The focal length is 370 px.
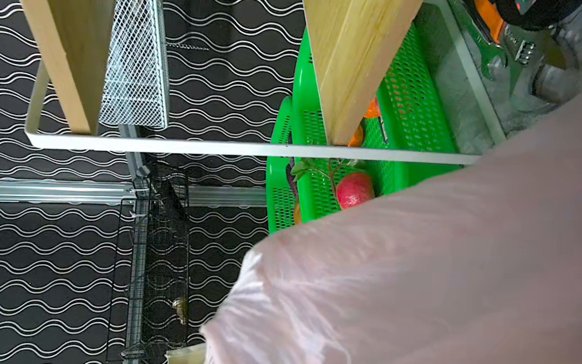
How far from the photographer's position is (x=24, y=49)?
24.90 inches

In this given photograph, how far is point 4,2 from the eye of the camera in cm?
57.5

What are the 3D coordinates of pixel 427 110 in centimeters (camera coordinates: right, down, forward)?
(13.8, -6.5, 37.9)

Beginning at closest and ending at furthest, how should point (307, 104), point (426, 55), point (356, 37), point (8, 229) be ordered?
point (356, 37) < point (426, 55) < point (307, 104) < point (8, 229)

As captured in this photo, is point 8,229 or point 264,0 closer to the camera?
point 264,0

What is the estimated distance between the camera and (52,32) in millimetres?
187

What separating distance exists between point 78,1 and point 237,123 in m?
0.587

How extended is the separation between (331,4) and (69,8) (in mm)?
174

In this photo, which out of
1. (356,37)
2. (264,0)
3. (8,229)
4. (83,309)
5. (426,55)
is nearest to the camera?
(356,37)

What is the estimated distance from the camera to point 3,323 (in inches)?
28.78

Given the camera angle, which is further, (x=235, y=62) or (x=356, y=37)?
(x=235, y=62)

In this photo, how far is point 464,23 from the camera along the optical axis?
0.380 m

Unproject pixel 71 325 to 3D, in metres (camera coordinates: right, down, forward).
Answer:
(-0.447, 0.278, 0.755)

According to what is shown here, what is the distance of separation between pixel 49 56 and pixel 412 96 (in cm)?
30.3

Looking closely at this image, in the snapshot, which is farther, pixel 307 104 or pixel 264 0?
pixel 307 104

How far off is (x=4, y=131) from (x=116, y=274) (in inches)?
13.24

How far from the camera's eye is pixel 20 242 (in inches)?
32.46

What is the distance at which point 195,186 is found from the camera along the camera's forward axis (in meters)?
0.952

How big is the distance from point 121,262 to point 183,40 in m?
0.483

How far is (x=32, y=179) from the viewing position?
88.2cm

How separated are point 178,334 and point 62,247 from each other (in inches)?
12.46

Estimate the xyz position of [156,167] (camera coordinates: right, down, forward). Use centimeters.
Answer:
(-29.3, -2.5, 83.4)

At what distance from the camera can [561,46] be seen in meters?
0.268
